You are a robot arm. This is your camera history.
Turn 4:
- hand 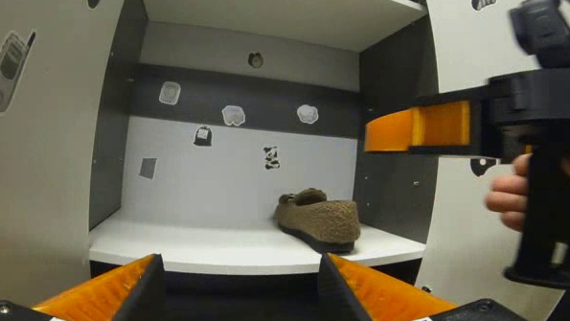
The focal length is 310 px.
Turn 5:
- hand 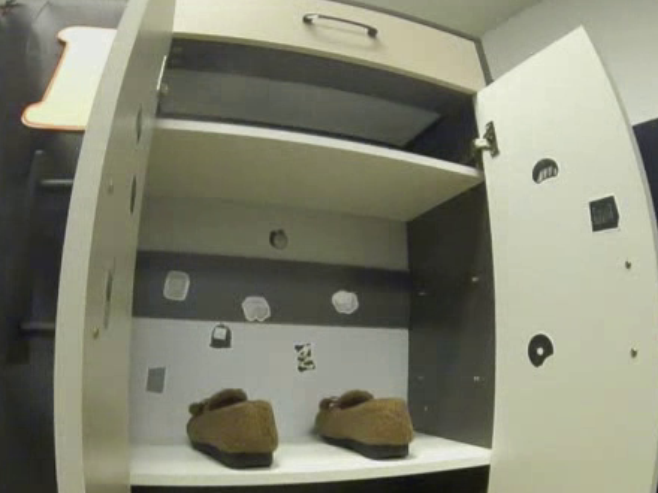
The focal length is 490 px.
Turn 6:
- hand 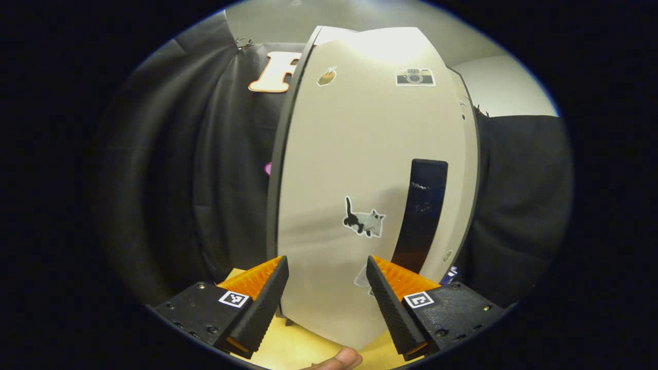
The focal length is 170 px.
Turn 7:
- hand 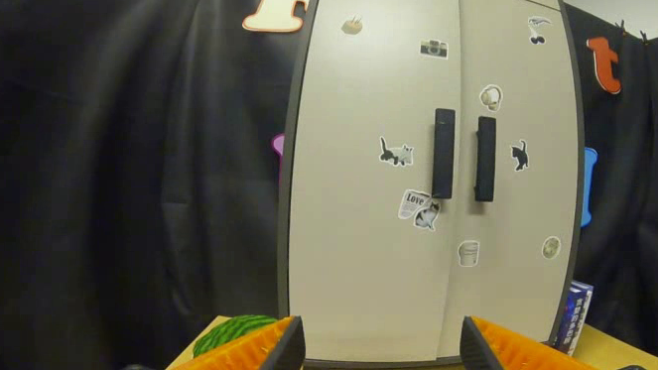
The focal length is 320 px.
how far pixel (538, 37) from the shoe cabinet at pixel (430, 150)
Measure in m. 0.342 meters
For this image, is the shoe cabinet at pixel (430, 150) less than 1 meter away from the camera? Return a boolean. true
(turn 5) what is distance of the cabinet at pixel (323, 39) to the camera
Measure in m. 0.627 meters
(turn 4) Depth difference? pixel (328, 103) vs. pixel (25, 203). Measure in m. 0.490 meters
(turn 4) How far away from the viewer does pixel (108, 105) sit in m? 0.362 meters
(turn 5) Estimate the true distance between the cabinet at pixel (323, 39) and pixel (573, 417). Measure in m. 0.623 meters
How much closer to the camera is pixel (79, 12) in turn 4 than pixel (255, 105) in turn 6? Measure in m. 0.372 meters
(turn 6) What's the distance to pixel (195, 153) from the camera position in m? 0.463 meters
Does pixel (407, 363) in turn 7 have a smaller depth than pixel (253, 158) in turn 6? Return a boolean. true
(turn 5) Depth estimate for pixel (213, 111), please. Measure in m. 0.771 meters
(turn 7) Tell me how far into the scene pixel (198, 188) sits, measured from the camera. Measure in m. 0.810 meters
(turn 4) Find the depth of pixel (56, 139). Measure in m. 0.179 meters
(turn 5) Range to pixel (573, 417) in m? 0.424 meters
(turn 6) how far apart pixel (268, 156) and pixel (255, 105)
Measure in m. 0.257 meters
